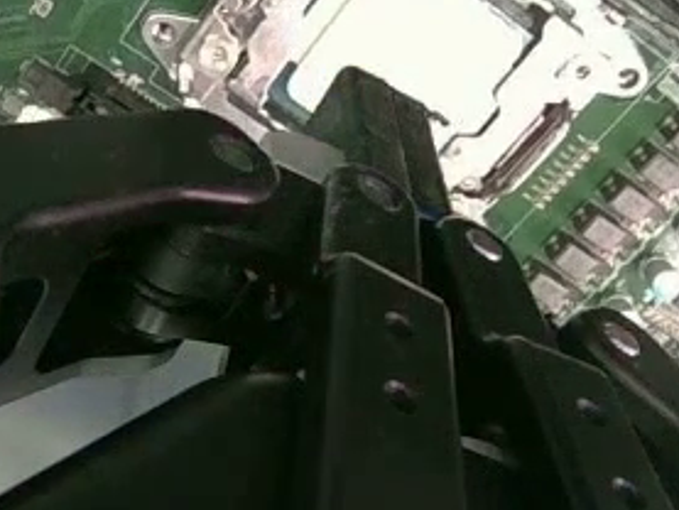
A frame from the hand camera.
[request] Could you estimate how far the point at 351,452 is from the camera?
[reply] 7.5 cm
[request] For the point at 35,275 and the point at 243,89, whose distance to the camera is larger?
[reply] the point at 243,89
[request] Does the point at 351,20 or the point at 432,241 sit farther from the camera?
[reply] the point at 351,20
